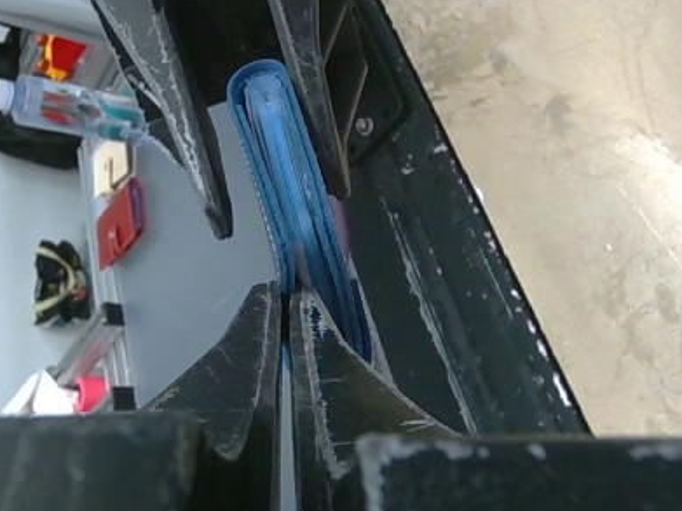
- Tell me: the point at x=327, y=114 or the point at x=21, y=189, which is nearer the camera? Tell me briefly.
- The point at x=327, y=114 is closest.
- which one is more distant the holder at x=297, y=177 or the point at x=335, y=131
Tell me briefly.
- The point at x=335, y=131 is further.
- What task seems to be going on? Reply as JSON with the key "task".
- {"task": "gripping and handling a blue wallet-like item with two grippers"}
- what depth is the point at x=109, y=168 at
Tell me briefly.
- 86.6 cm or so.
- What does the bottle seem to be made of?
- It seems to be made of clear plastic.
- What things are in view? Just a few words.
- Black grippers, blue wallet-like item, plastic bottle, red wallet-like item, grey table
